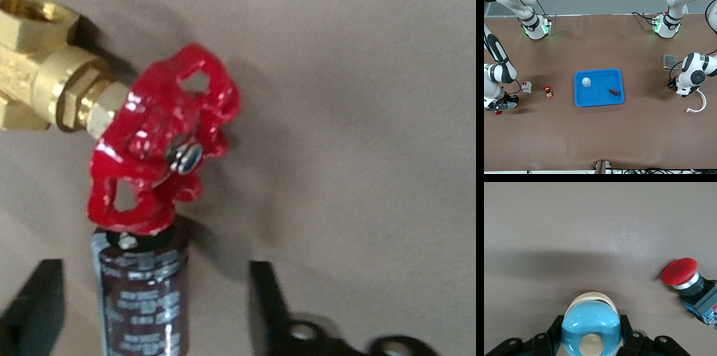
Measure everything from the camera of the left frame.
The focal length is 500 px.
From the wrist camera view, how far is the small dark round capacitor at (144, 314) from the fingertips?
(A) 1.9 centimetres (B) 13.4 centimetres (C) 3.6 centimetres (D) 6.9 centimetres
A
